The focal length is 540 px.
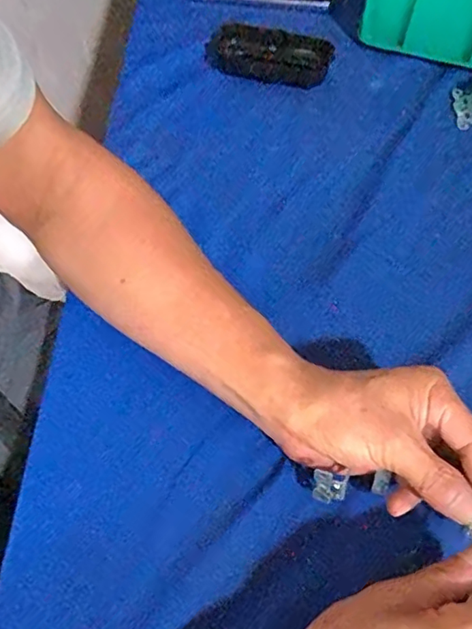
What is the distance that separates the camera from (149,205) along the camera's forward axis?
1.248 feet

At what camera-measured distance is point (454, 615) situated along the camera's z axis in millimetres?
227

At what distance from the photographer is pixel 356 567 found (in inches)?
12.30

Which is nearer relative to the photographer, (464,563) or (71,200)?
(464,563)

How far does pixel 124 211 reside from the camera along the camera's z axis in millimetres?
373

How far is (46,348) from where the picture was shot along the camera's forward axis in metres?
0.48

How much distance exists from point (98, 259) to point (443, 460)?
0.25 m

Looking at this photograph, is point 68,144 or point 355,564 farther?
point 68,144

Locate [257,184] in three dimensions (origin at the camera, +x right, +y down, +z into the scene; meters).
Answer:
(0.027, -0.143, 0.638)

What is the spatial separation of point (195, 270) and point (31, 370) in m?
0.20

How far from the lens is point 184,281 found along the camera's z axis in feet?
1.16

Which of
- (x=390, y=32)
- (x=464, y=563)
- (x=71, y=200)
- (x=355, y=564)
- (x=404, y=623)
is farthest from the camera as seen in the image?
(x=390, y=32)

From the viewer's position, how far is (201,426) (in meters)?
0.37

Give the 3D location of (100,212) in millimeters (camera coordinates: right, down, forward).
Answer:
(-87, -64, 370)

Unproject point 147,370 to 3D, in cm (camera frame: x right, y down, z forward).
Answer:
(-6.2, 4.3, 38.3)

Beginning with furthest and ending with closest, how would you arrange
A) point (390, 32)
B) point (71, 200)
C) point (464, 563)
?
point (390, 32) → point (71, 200) → point (464, 563)

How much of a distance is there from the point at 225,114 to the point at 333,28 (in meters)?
0.14

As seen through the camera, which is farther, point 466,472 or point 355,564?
point 355,564

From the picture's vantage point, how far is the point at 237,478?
352 mm

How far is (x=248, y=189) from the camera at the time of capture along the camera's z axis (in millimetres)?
640

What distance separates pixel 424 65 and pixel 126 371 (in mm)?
432

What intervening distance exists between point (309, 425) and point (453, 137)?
1.297ft

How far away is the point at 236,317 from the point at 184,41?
15.90 inches
